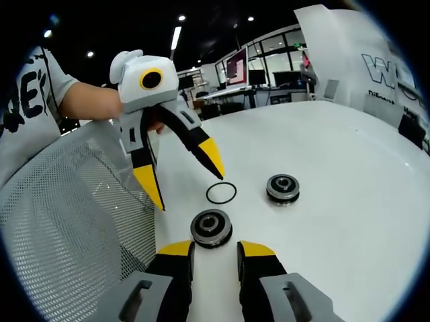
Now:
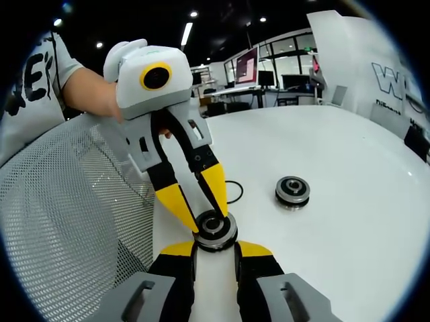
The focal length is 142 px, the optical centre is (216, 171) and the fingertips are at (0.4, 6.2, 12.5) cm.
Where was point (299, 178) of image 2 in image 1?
[288, 176]
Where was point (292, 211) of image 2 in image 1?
[284, 207]
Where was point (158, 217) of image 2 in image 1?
[157, 219]
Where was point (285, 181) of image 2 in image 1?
[275, 179]
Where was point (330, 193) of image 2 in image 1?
[320, 188]
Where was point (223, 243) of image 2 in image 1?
[219, 239]
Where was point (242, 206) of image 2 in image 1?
[235, 205]
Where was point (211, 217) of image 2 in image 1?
[207, 216]
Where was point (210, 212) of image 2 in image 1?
[206, 212]
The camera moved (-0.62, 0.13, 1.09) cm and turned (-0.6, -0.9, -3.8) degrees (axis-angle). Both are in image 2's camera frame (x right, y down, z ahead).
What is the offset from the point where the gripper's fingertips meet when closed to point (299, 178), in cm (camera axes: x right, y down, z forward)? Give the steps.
Match in image 1: (288, 176)
Lens distortion: too large to triangulate
Depth: about 15.2 cm
Right of the camera: about 10.1 cm
Down from the camera: about 0.9 cm
Offset = (right, down, depth) - fingertips = (10.1, 0.9, 15.2) - (0.4, 6.2, 12.5) = (9.7, -5.3, 2.7) cm
Between the fingers? no
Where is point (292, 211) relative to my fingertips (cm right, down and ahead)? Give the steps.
Match in image 1: (284, 207)
Lens distortion: too large to triangulate
Depth: about 13.8 cm
Right of the camera: about 8.5 cm
Down from the camera: about 4.5 cm
Offset = (right, down, depth) - fingertips = (8.5, 4.5, 13.8) - (0.4, 6.2, 12.5) = (8.1, -1.7, 1.3) cm
Between the fingers? no
